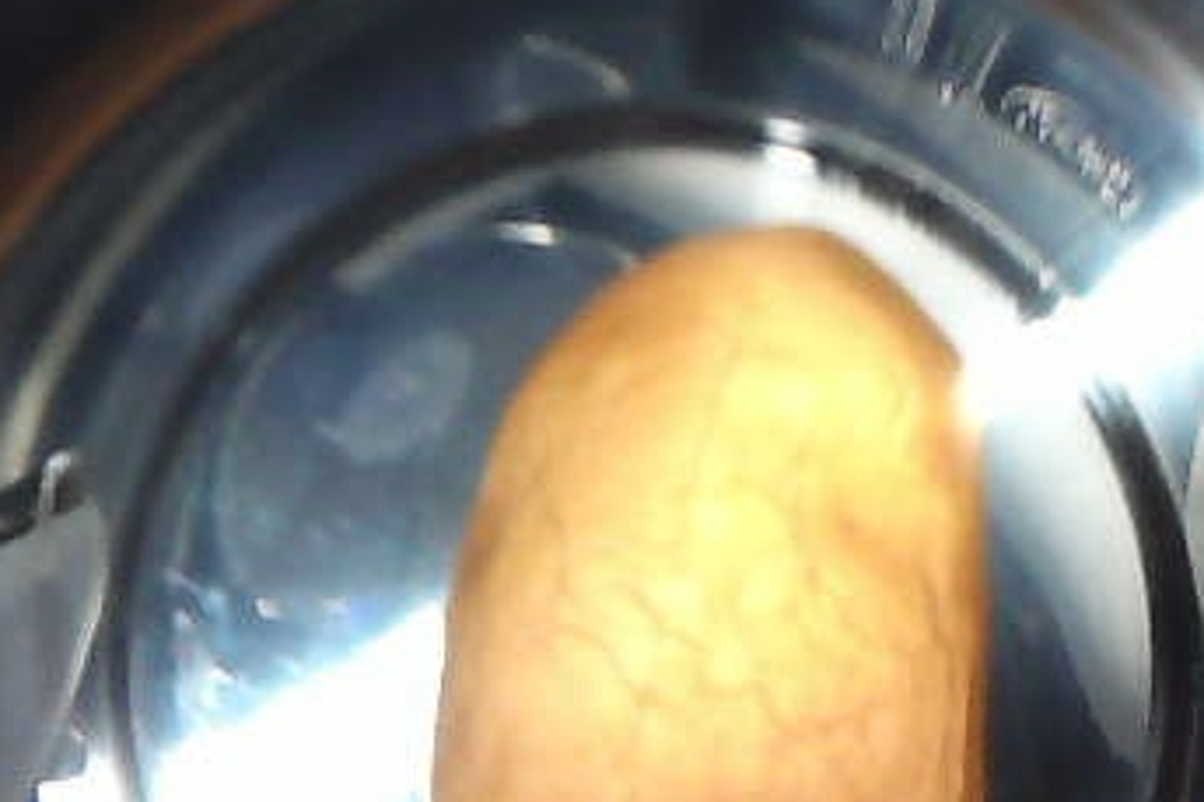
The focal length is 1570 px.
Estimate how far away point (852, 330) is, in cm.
14.3
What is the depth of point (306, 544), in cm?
20.1
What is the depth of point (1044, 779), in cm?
18.9
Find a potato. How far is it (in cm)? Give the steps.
Pixel: (719, 586)
Edges: (449, 632), (984, 643)
Apparent size = sqrt((984 - 449)^2 + (643 - 632)^2) = 535 px
Real size: about 4.8 cm
Distance from the camera = focal length * real size / apparent size = 1570 * 4.8 / 535 = 14.1 cm
